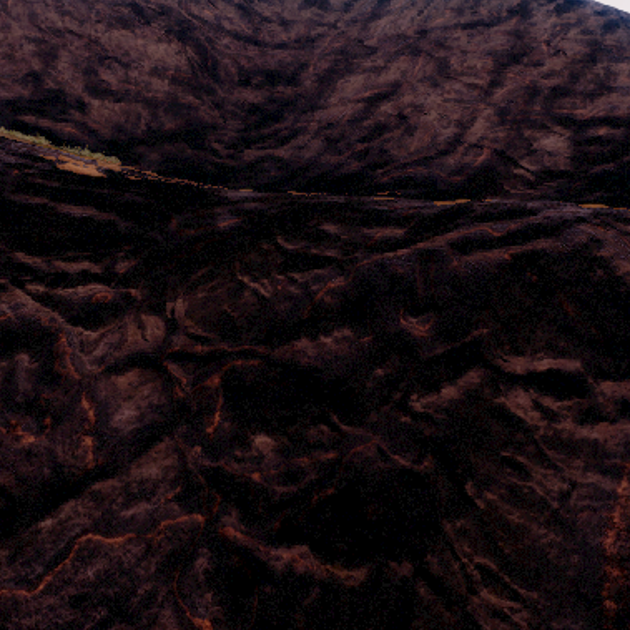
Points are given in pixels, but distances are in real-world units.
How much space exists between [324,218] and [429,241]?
2.84ft

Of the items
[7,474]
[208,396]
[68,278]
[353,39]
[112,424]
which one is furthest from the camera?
[353,39]

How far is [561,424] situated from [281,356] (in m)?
1.40

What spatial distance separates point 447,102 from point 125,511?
672 cm

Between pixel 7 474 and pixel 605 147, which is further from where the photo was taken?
pixel 605 147

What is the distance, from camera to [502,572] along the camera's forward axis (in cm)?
230

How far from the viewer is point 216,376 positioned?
9.22 ft

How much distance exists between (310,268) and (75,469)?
190 cm

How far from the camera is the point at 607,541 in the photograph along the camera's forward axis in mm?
2414

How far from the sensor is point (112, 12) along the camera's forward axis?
812 cm

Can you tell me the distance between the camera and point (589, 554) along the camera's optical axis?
2.37m

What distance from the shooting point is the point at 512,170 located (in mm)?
6019

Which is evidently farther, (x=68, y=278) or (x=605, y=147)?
(x=605, y=147)

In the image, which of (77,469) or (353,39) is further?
(353,39)

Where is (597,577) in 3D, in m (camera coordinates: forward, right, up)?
(2.31, 1.06, -0.99)

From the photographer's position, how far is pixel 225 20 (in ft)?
29.5

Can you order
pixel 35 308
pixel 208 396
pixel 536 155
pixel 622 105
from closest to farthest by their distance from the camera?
pixel 208 396
pixel 35 308
pixel 536 155
pixel 622 105

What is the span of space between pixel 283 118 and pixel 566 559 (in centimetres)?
723

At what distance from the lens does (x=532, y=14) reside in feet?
26.6

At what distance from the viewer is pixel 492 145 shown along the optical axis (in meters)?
6.41

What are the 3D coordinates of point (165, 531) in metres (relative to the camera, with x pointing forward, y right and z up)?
(2.17, -0.61, -0.86)

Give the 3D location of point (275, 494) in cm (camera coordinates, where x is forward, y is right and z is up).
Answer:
(238, -19, -76)

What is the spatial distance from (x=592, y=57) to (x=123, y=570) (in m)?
8.27
